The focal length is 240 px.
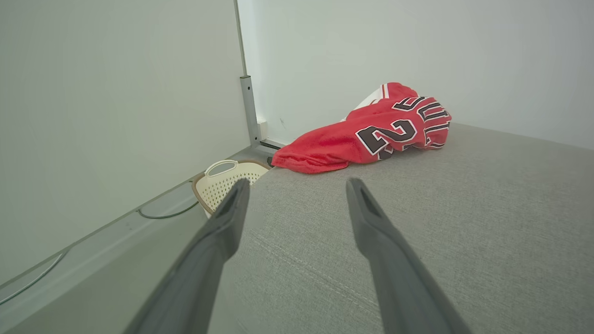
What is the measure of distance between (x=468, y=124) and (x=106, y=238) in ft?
3.628

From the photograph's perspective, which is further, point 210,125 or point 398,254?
point 210,125

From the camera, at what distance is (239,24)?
85.3cm

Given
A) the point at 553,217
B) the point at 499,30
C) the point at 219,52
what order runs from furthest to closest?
the point at 219,52, the point at 499,30, the point at 553,217

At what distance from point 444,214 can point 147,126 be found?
2.513ft

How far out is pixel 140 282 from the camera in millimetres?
584

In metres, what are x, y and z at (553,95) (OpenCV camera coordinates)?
(0.591, -0.167, 0.519)

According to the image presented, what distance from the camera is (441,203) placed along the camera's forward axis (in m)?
0.279

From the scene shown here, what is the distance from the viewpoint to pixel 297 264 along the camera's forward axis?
263 millimetres

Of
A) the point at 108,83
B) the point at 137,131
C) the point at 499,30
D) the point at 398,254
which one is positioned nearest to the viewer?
the point at 398,254

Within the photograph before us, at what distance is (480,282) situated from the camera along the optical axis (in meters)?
0.204

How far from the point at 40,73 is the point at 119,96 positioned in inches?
6.33

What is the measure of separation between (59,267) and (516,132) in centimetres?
127.3

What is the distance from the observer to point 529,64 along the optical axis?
52.7 cm

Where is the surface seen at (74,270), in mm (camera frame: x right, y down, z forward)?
(-633, 293, 618)

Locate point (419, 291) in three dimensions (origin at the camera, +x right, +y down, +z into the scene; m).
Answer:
(0.032, 0.032, 0.059)

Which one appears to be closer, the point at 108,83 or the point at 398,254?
the point at 398,254

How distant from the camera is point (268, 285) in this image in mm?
265

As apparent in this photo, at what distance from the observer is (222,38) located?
81.4cm

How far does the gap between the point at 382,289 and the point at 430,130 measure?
36.1 centimetres

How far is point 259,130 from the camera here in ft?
3.486

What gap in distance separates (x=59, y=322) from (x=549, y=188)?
0.956m
